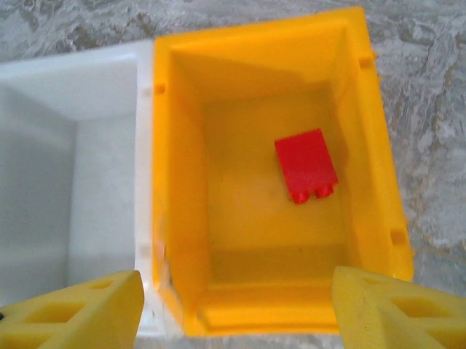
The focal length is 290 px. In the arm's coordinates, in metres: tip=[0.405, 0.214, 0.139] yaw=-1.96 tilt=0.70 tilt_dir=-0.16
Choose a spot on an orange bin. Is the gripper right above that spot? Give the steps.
Orange bin: at (182, 218)
Going straight down, the gripper lands at: (267, 261)
Error right in the image ~ -0.042 m
Error up in the image ~ 0.027 m
Image right, in the arm's axes = (cos(yaw), sin(yaw)) = (cos(-1.96), sin(-1.96)) = (-0.379, -0.925)
Image up, in the arm's axes = (-sin(yaw), cos(yaw)) = (0.925, -0.379)
Move = error right * image right + error up * image up = -0.042 * (-0.379, -0.925) + 0.027 * (0.925, -0.379) = (0.041, 0.029) m
Target = tip + move = (0.405, 0.214) + (0.041, 0.029) = (0.446, 0.243) m
Distance to move = sqrt(0.041**2 + 0.029**2) = 0.050 m
Lined up (within 0.02 m)? 0.050 >= 0.02, so no
